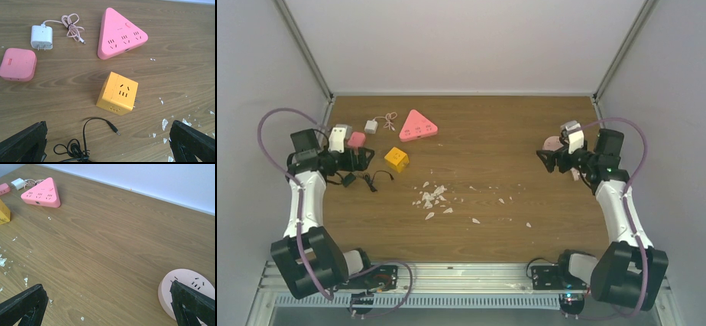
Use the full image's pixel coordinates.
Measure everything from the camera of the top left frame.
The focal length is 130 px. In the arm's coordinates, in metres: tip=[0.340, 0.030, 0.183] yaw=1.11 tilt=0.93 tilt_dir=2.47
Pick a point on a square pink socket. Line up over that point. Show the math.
Square pink socket: at (17, 64)
Where the gripper would land: (84, 140)
Offset right in the picture ≈ -0.136 m
Offset up in the picture ≈ 0.131 m
Picture right, in the arm's axes = (cos(yaw), sin(yaw)) = (cos(1.11), sin(1.11)) = (0.445, 0.896)
Picture up, in the arm's axes = (-sin(yaw), cos(yaw)) = (-0.896, 0.445)
Move = offset right · picture right + offset up · picture up = -0.136 · (0.445, 0.896) + 0.131 · (-0.896, 0.445) = (-0.178, -0.064) m
Target = tip + move = (0.340, 0.030) + (-0.178, -0.064) = (0.162, -0.034) m
Length of the move = √((-0.178)² + (-0.064)²) = 0.189 m
Lined up before the move (within 0.02 m)? 0.189 ≥ 0.02, so no
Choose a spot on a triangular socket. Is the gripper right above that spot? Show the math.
Triangular socket: at (121, 35)
Where the gripper would land: (84, 140)
Offset right in the picture ≈ 0.073 m
Offset up in the picture ≈ 0.237 m
Picture right, in the arm's axes = (cos(yaw), sin(yaw)) = (cos(1.11), sin(1.11)) = (0.445, 0.896)
Picture up, in the arm's axes = (-sin(yaw), cos(yaw)) = (-0.896, 0.445)
Move = offset right · picture right + offset up · picture up = 0.073 · (0.445, 0.896) + 0.237 · (-0.896, 0.445) = (-0.180, 0.171) m
Target = tip + move = (0.340, 0.030) + (-0.180, 0.171) = (0.160, 0.201) m
Length of the move = √((-0.180)² + 0.171²) = 0.248 m
Lined up (within 0.02 m)? 0.248 ≥ 0.02, so no
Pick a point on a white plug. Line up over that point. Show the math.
White plug: at (41, 36)
Where the gripper would land: (84, 140)
Offset right in the picture ≈ -0.104 m
Offset up in the picture ≈ 0.198 m
Picture right, in the arm's axes = (cos(yaw), sin(yaw)) = (cos(1.11), sin(1.11)) = (0.445, 0.896)
Picture up, in the arm's axes = (-sin(yaw), cos(yaw)) = (-0.896, 0.445)
Move = offset right · picture right + offset up · picture up = -0.104 · (0.445, 0.896) + 0.198 · (-0.896, 0.445) = (-0.224, -0.005) m
Target = tip + move = (0.340, 0.030) + (-0.224, -0.005) = (0.116, 0.025) m
Length of the move = √((-0.224)² + (-0.005)²) = 0.224 m
Lined up before the move (within 0.02 m)? 0.224 ≥ 0.02, so no
